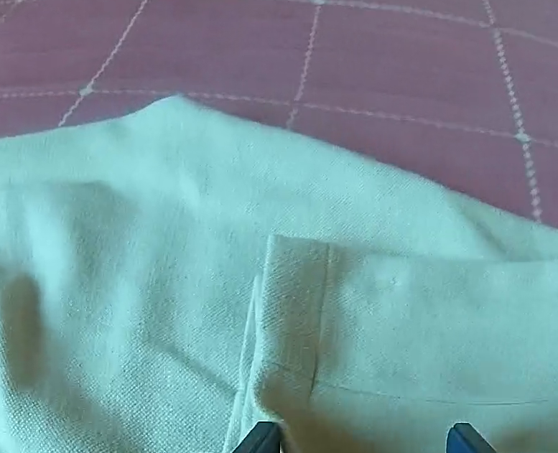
**Quick one: depth of the folded leg seen at (508, 327)? I need it in mm.**
216 millimetres

**I want to know how far the off-white pants seen at (76, 269) is from the camera. I need it in mm.**
238 millimetres

**the depth at point (449, 239)? I need it in mm.**
250 millimetres

**What is the distance between the camera and point (211, 419)? I need it in mm.**
193 millimetres

**Which one is less deep in the scene, point (317, 247) or point (83, 26)?**
point (317, 247)

**If I'm looking through this camera, how far away is point (216, 402)? I need it in mm.**
198 millimetres

**How much distance lies between the off-white pants seen at (76, 269) and point (51, 75), point to point? I need it in mm.**
216 millimetres

**Need depth of point (37, 82) from the camera. I need it in mm.**
378 millimetres

